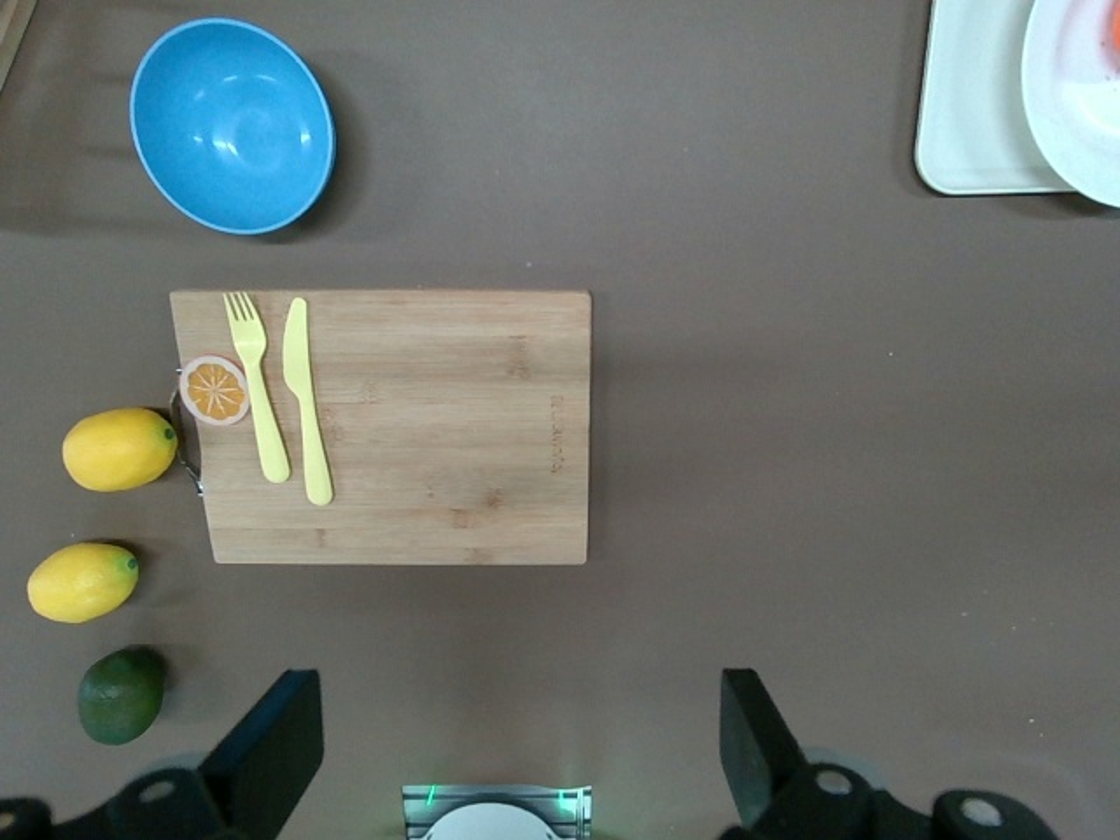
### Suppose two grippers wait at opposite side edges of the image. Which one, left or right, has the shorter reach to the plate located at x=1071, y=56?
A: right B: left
A

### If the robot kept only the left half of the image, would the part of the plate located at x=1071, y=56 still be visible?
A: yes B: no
B

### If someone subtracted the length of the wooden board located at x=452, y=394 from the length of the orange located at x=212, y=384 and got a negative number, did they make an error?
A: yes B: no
B

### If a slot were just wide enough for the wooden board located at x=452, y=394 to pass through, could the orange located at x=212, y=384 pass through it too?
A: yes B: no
A

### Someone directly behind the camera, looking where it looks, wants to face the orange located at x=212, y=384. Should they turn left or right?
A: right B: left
B

